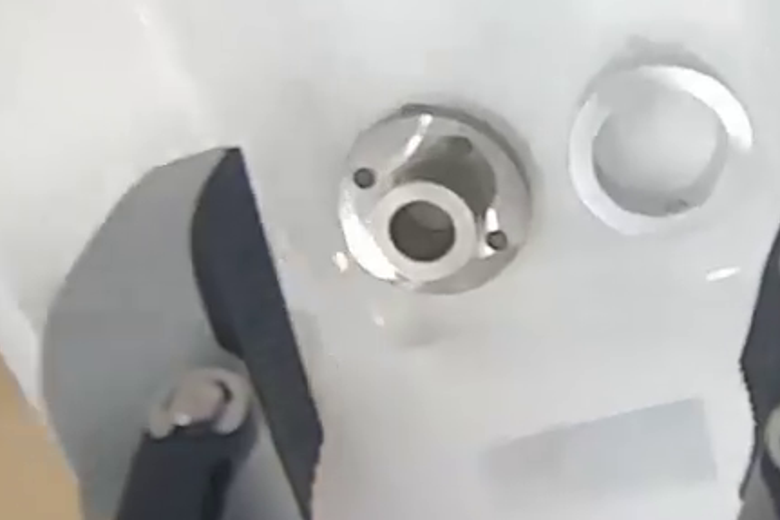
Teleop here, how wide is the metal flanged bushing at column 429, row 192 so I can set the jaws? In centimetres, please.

approximately 5.5 centimeters

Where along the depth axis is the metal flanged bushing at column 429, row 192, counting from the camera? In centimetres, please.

approximately 23.5 centimeters

